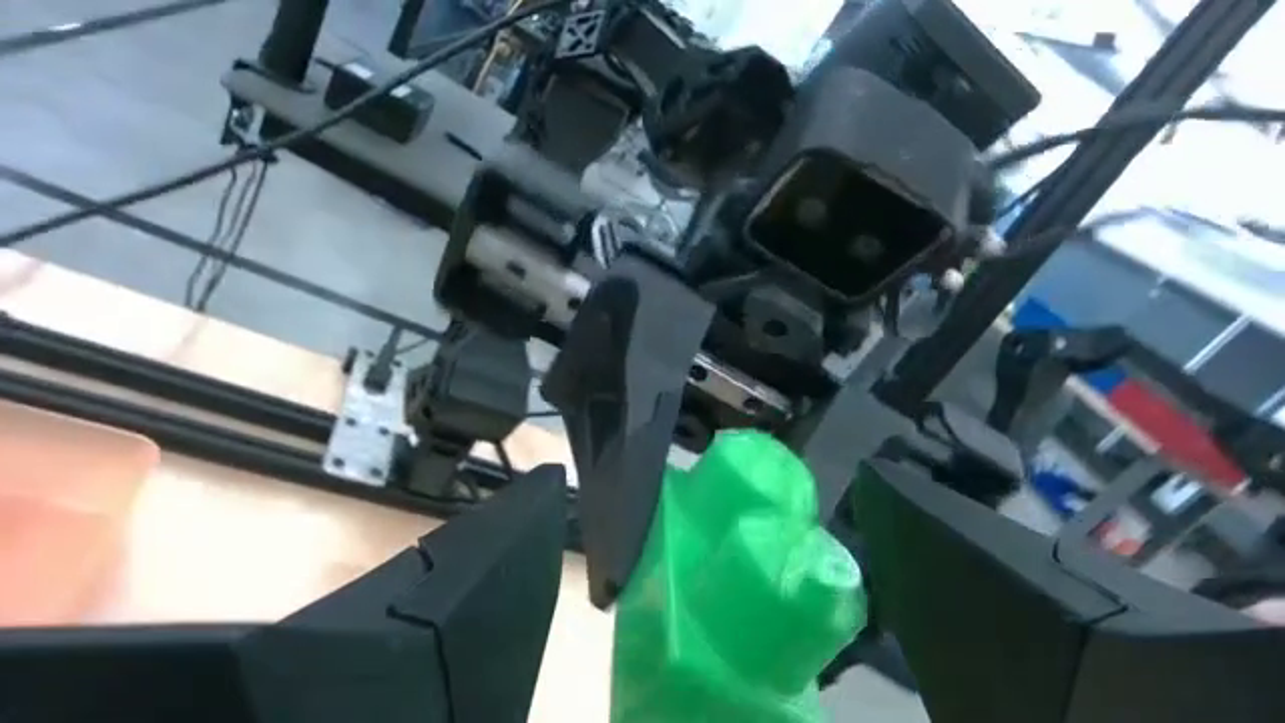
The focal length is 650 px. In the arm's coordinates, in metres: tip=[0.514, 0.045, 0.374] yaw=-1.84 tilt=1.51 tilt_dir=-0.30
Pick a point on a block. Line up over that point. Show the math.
Block: pixel (733, 553)
Going straight down, the gripper lands at: (644, 572)
Gap right in the picture ≈ 0.008 m
Gap up in the picture ≈ -0.006 m (measured in the arm's xy plane; from this camera angle, the point appears above the landing spot)
Picture right, in the arm's axes = (cos(yaw), sin(yaw)) = (cos(-1.84), sin(-1.84)) = (-0.266, -0.964)
Picture up, in the arm's axes = (-sin(yaw), cos(yaw)) = (0.964, -0.266)
Move = gap right · picture right + gap up · picture up = 0.008 · (-0.266, -0.964) + (-0.006) · (0.964, -0.266) = (-0.008, -0.006) m
Goal = tip + move = (0.514, 0.045) + (-0.008, -0.006) = (0.506, 0.039) m
Length of the move = √((-0.008)² + (-0.006)²) = 0.010 m
Already lined up (within 0.02 m)? 0.010 < 0.02, so yes
